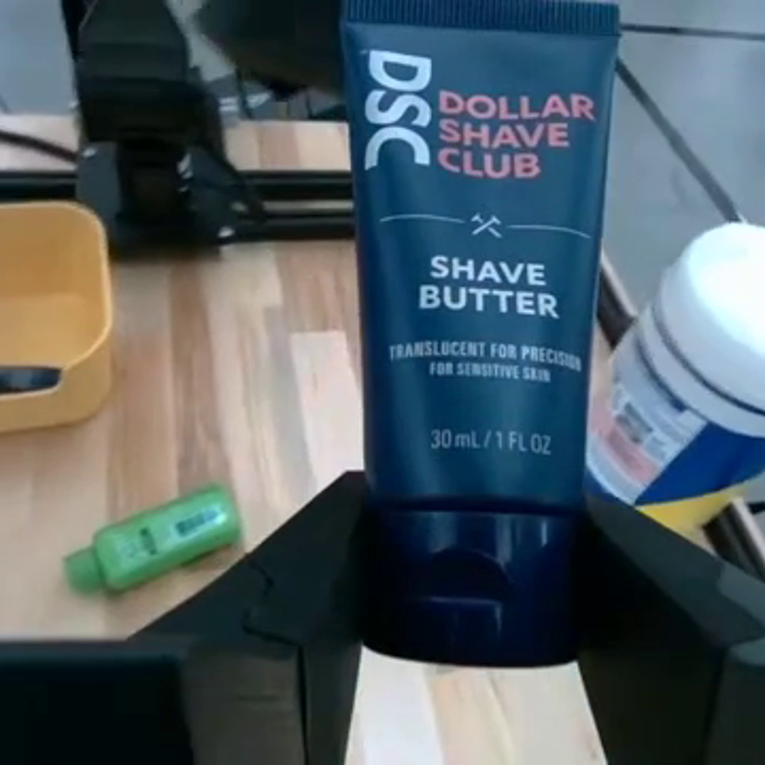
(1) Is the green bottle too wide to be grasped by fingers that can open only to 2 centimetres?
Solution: Yes.
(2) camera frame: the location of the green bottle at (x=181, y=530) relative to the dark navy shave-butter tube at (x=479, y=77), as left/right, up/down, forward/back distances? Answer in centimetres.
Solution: 13.9 left, 12.3 down, 31.4 forward
